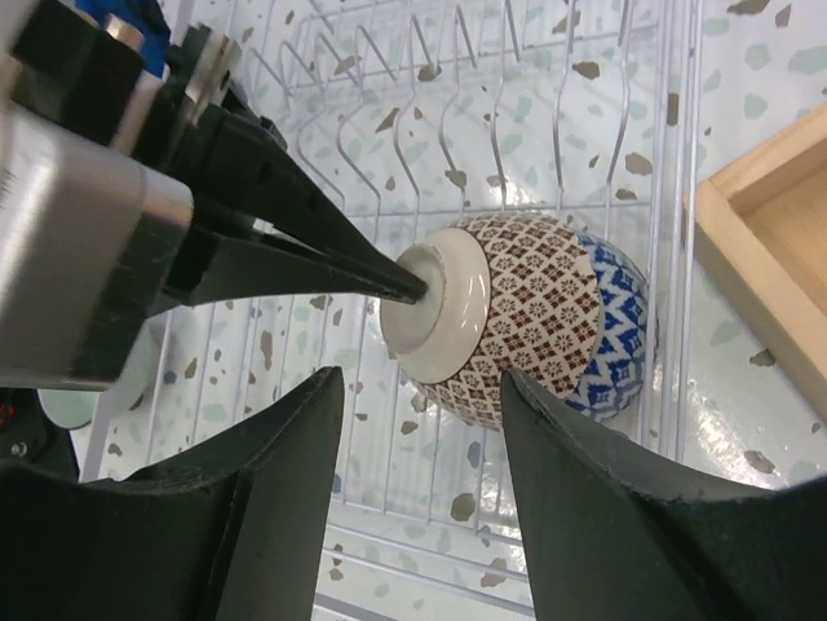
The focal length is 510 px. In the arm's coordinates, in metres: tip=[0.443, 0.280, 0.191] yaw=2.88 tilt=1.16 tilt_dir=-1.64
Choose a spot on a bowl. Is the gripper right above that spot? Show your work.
Bowl: at (530, 317)
Spot straight below the gripper: (538, 413)
Error right in the picture ≈ 0.019 m
Error up in the picture ≈ 0.034 m
Picture right, in the arm's axes = (cos(yaw), sin(yaw)) = (cos(2.88), sin(2.88)) = (-0.966, 0.259)
Picture up, in the arm's axes = (-sin(yaw), cos(yaw)) = (-0.259, -0.966)
Move = error right × picture right + error up × picture up = 0.019 × (-0.966, 0.259) + 0.034 × (-0.259, -0.966) = (-0.027, -0.028) m
Goal = tip + move = (0.443, 0.280) + (-0.027, -0.028) = (0.416, 0.252) m
Distance to move = √((-0.027)² + (-0.028)²) = 0.039 m
Lined up (within 0.02 m)? 0.039 ≥ 0.02, so no
